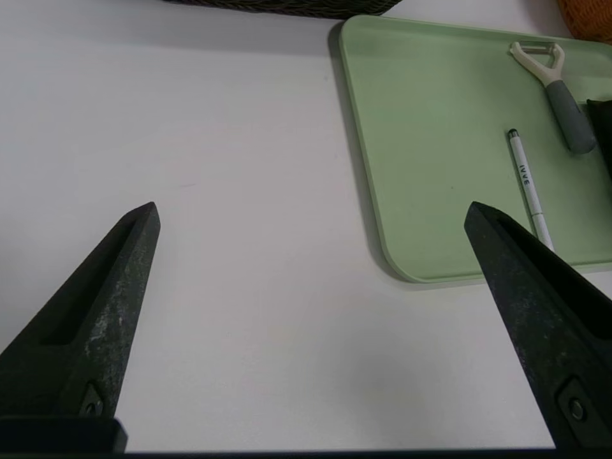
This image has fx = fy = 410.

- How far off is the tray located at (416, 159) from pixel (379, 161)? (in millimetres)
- 39 millimeters.
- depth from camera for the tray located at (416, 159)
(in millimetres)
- 378 millimeters.
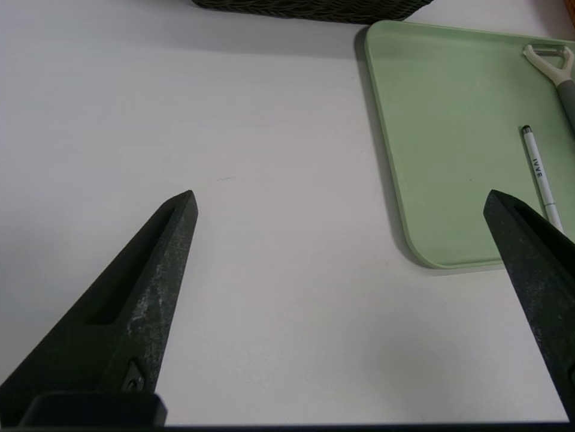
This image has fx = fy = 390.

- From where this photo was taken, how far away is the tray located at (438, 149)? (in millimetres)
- 368 millimeters.
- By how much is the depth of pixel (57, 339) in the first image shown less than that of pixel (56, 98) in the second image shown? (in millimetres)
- 240 millimeters.
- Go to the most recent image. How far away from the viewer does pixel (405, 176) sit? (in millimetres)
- 350 millimeters.
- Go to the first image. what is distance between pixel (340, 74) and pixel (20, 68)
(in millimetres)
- 264 millimeters.
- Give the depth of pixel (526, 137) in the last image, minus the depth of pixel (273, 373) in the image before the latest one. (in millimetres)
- 108 millimeters.
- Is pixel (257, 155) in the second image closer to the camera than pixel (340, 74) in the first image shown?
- Yes.
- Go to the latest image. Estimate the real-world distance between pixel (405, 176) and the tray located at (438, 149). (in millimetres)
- 52 millimeters.
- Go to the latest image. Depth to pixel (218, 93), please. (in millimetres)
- 342 millimeters.
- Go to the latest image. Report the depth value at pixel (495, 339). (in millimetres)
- 319 millimeters.
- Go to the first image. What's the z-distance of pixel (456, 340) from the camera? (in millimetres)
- 336 millimeters.
